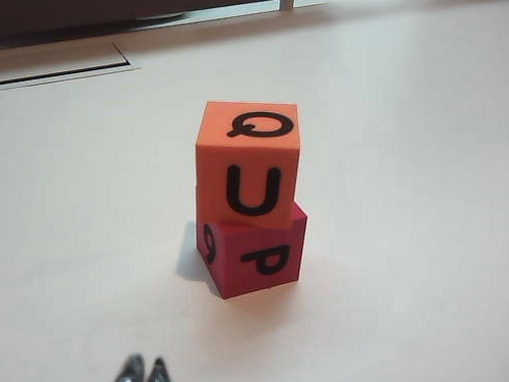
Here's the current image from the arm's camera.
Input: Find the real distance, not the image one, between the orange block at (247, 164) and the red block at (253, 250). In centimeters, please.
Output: 5.7 centimeters.
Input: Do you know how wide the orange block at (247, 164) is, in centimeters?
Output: 5.0 centimeters.
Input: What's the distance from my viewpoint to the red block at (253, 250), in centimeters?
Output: 26.4 centimeters.
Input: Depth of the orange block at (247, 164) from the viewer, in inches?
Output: 9.2 inches.
